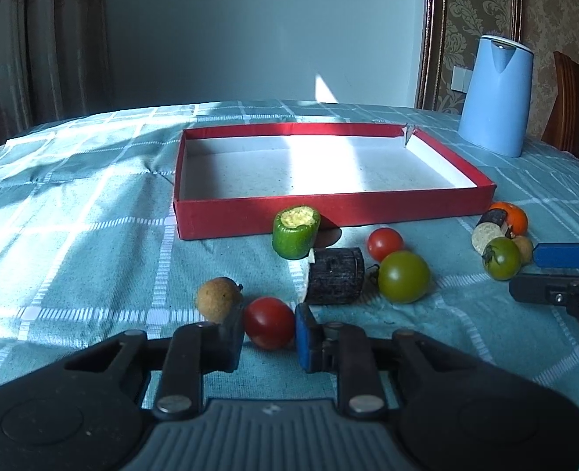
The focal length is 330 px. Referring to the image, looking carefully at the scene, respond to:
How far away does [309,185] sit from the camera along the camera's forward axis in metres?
0.333

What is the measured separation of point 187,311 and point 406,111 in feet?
2.407

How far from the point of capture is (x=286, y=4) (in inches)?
38.42

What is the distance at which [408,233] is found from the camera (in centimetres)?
27.4

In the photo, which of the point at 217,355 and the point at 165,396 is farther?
the point at 217,355

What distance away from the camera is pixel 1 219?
0.242m

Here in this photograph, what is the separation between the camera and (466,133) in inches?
23.00

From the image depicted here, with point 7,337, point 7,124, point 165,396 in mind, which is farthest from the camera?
point 7,124

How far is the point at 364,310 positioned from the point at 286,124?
28.7 cm

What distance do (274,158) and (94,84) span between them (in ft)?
3.823

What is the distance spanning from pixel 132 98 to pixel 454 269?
136.0cm

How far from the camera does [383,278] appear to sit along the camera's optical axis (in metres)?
0.197

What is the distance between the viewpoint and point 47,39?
670 mm

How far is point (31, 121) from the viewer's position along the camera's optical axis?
0.751 metres

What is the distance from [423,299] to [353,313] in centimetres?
5.4

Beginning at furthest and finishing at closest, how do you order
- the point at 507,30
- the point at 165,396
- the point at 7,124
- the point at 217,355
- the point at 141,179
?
1. the point at 507,30
2. the point at 7,124
3. the point at 141,179
4. the point at 217,355
5. the point at 165,396

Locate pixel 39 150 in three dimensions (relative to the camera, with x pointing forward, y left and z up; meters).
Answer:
(0.410, 0.409, 0.139)

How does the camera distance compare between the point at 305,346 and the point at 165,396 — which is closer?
the point at 165,396

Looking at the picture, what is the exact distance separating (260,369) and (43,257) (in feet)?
0.643

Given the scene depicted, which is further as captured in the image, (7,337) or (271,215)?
(271,215)

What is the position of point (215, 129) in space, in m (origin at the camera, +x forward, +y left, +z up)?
(0.381, 0.090, 0.130)

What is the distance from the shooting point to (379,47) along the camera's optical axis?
103.3 centimetres

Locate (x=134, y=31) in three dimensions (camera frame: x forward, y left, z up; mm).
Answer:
(1018, 609, 819)
